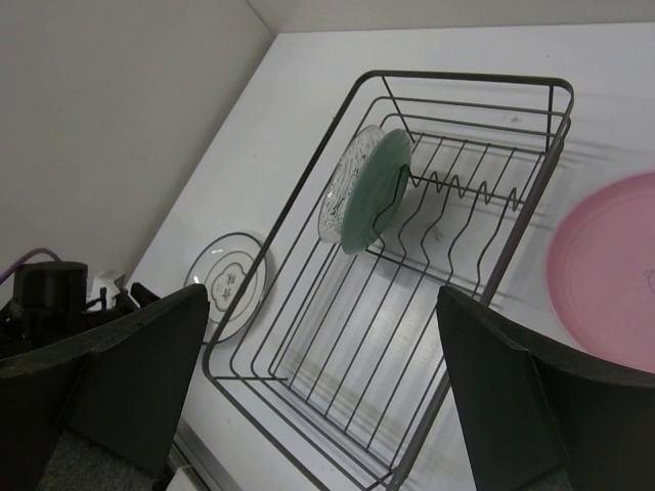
What's the depth of the surface at (581, 62) in this frame?
A) 18.4 in B) 12.5 in
A
What's the depth of the surface at (346, 68) in this frame?
A) 55.1 in B) 27.3 in
B
What's the depth of the surface at (118, 402) in this frame?
A) 6.7 in B) 3.5 in C) 1.8 in D) 1.0 in
B
What's the depth of the surface at (591, 381) in this frame?
A) 1.4 in B) 4.3 in C) 2.4 in D) 0.8 in
C
What's the depth of the surface at (98, 94) in this frame?
A) 26.6 in B) 15.8 in C) 5.6 in D) 9.4 in
A
What's the depth of the surface at (169, 327) in this frame?
A) 4.5 in B) 19.5 in C) 9.4 in
A
